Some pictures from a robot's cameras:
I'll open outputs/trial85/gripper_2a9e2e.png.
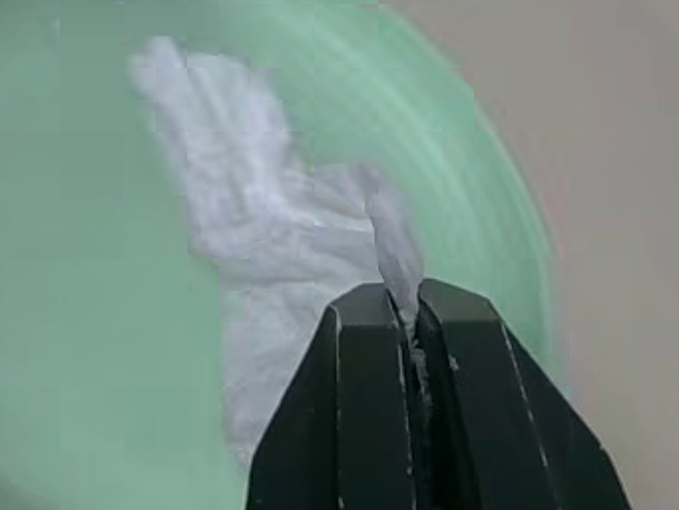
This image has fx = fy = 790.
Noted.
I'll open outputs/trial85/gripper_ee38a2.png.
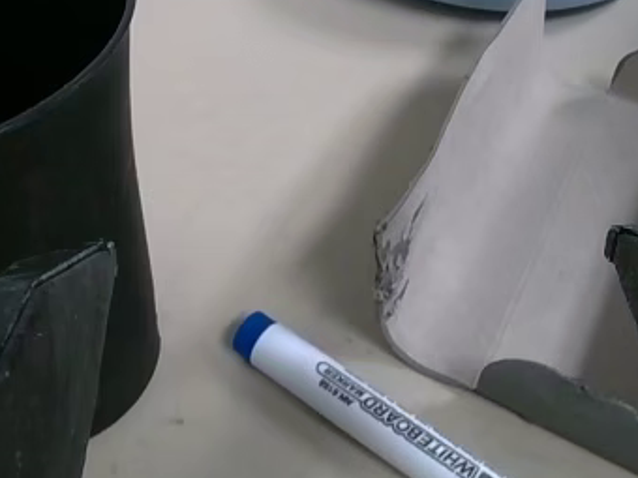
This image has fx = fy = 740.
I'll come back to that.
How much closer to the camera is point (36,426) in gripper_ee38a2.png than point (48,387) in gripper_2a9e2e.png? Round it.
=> 10 centimeters.
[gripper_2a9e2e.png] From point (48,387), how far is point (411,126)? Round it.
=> 14 centimeters.
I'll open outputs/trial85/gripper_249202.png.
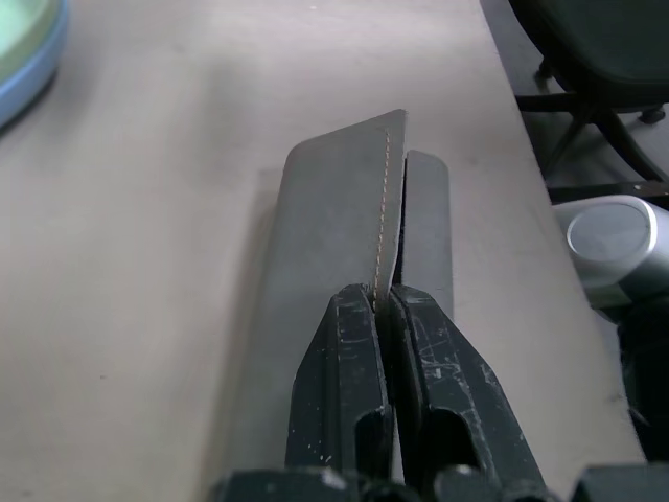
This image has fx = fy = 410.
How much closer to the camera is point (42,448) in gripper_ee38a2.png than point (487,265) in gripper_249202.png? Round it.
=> 10 centimeters.
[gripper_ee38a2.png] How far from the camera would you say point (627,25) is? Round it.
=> 33 centimeters.
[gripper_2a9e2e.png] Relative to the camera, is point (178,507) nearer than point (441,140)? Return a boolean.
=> True
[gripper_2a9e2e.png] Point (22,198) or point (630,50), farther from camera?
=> Point (630,50).
